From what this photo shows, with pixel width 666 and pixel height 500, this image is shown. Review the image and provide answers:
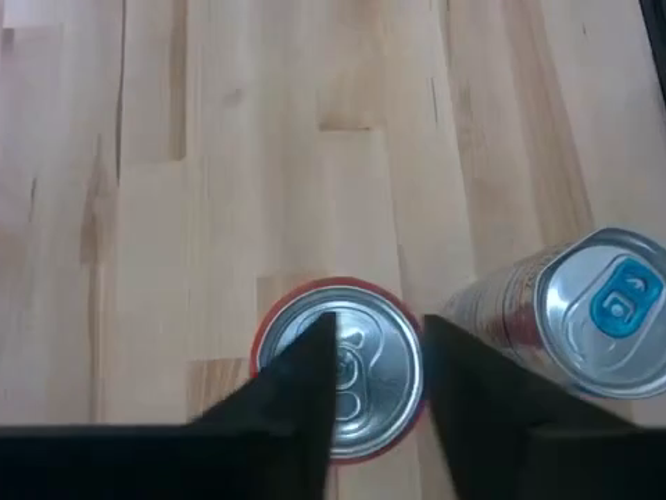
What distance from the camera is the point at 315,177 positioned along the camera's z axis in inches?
11.38

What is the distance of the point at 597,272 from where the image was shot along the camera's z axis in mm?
137

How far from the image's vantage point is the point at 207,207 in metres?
0.286

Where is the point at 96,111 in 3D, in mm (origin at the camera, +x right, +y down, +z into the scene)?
(-159, -93, 304)

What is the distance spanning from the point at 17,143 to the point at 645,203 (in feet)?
1.349

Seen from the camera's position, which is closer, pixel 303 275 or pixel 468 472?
pixel 468 472

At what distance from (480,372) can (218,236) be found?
0.232m

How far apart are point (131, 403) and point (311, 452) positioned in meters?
0.234

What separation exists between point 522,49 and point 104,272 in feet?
1.025

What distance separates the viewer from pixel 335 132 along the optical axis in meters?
0.296

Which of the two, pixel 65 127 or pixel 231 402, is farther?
pixel 65 127

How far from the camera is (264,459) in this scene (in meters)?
0.040

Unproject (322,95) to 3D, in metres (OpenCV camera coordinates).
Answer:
(-0.007, -0.104, 0.302)

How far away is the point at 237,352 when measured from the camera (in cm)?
26.6

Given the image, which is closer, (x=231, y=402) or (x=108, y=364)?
(x=231, y=402)

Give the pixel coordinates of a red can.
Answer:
(339, 364)

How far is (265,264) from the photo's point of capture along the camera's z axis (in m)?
0.277

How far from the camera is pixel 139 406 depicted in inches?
10.23
